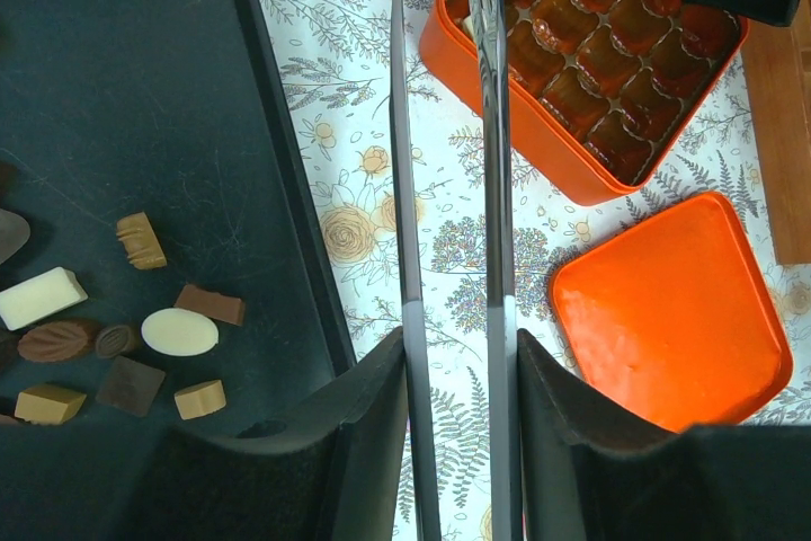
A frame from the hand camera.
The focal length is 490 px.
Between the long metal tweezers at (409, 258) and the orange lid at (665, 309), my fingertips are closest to the long metal tweezers.
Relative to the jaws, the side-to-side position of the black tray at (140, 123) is 20.0 cm left.
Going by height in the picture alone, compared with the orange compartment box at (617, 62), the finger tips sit lower.
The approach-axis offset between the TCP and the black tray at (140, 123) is 17.8 cm.
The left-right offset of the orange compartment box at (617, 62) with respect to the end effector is 10.8 cm right.
